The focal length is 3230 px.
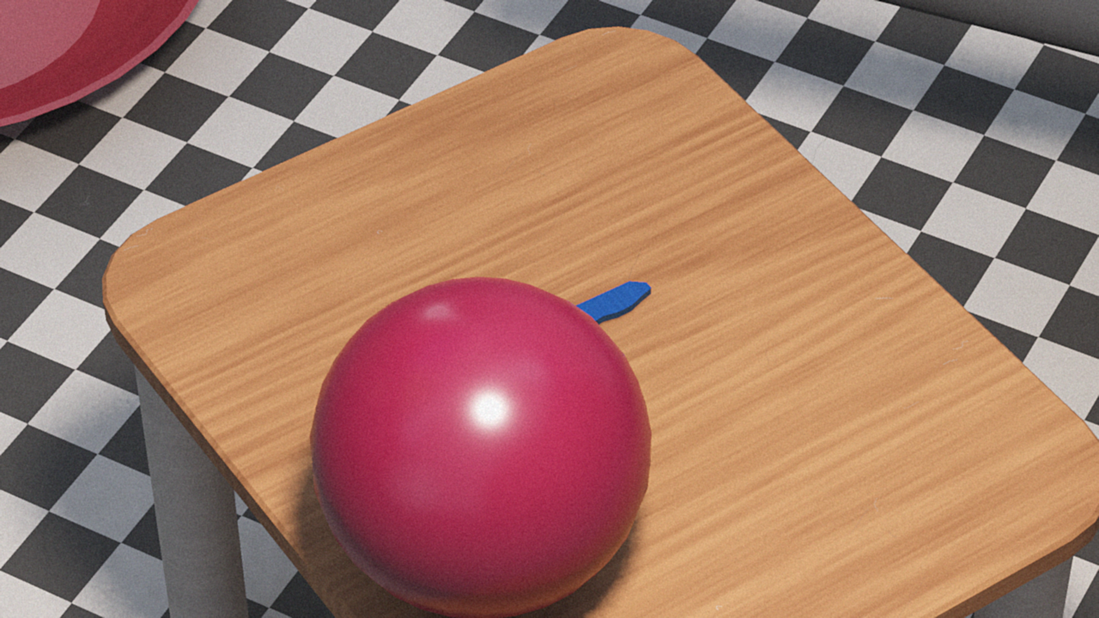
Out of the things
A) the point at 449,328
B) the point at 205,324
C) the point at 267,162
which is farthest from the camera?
the point at 267,162

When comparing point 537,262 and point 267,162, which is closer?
point 537,262

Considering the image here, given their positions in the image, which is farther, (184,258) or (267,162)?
(267,162)

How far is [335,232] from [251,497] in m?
0.078

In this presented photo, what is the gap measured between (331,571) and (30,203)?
0.995 feet

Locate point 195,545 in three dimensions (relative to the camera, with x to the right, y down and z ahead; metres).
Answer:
(-0.084, 0.056, 0.761)

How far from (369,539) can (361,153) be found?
0.494 feet

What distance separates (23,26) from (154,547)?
0.682ft

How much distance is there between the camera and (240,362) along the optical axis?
2.271 feet

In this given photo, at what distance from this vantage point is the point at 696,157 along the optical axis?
2.414 feet

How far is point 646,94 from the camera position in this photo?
2.463 feet

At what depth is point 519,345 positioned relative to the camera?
23.81 inches

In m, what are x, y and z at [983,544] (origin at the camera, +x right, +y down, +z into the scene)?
(0.088, 0.048, 0.656)

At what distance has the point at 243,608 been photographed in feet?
2.587

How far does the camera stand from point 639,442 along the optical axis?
2.025 ft

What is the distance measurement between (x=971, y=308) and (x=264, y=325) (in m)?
0.264

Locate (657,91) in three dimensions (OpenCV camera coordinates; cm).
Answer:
(2.5, -5.1, 75.1)

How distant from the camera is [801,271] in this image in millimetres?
710

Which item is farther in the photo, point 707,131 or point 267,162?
point 267,162

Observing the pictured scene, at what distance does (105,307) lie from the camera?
706 mm

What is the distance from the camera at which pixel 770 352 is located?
27.30 inches

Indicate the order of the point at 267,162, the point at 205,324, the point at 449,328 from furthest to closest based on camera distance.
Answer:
the point at 267,162 → the point at 205,324 → the point at 449,328

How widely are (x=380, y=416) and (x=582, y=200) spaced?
137 mm
